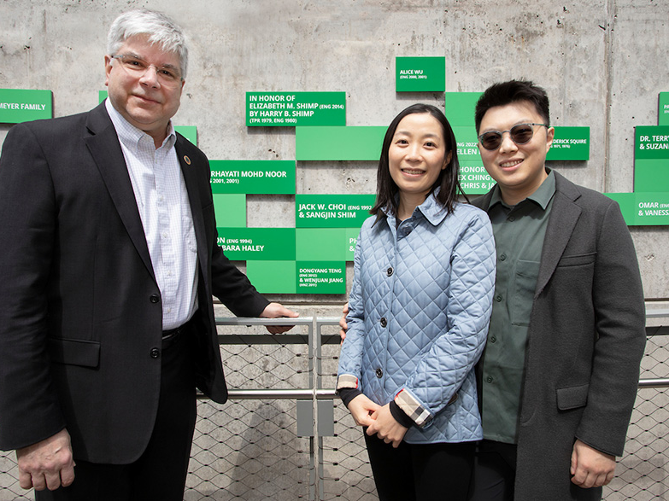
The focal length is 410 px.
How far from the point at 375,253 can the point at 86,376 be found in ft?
3.04

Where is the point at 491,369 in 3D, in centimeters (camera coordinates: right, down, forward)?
(49, 37, 126)

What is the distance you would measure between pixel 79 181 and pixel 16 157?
0.52 feet

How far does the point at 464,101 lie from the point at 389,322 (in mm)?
2280

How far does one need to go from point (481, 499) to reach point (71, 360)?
1.29 m

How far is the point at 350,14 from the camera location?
2.97 m

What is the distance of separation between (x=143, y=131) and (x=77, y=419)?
2.90ft

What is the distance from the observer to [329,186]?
3.07 meters

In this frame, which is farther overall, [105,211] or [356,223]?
[356,223]

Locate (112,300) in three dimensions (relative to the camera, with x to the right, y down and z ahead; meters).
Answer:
(-0.64, 0.14, 1.20)

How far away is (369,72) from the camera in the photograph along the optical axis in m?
2.99

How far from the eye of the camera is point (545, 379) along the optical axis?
119cm

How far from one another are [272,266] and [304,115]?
3.72ft

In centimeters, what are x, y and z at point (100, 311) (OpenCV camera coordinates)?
(-67, 18, 120)

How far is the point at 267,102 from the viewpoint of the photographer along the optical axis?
301 cm

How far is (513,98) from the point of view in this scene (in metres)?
1.30

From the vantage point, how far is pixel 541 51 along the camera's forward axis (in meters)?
2.95

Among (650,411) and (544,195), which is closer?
(544,195)

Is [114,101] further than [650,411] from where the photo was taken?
No

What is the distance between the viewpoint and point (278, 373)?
3137 millimetres

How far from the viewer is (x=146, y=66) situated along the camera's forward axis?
4.12 feet
